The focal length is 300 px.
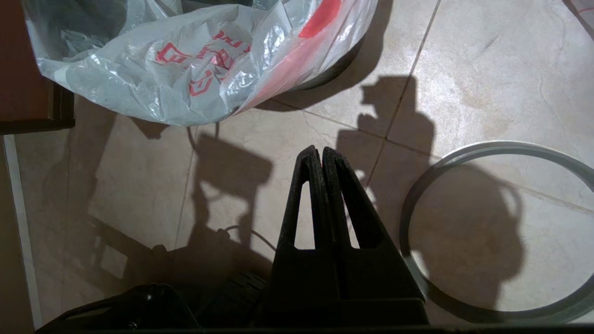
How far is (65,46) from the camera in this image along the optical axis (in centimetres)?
25.2

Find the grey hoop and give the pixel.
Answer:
[497, 232]

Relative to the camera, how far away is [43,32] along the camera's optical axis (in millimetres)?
242

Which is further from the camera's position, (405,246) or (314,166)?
(405,246)

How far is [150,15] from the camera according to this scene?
0.26m

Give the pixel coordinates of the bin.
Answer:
(332,74)

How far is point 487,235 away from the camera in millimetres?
404

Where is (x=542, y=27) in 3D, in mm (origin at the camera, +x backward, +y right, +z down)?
(-337, 277, -161)

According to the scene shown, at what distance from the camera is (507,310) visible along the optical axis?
41.6 centimetres

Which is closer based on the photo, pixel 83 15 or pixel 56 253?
pixel 83 15

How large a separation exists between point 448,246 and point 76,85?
46.2cm

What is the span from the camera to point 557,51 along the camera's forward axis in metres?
0.34

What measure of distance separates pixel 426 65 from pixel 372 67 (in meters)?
0.07

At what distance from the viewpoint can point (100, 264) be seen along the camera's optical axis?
696 millimetres

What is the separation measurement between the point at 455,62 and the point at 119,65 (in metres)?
0.36

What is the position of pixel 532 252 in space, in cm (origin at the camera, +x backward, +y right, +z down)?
(-39.0, 30.6, 10.9)

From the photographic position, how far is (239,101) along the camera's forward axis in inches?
7.35

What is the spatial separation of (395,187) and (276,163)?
0.615 feet

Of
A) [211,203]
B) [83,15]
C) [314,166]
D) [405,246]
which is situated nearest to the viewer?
[314,166]
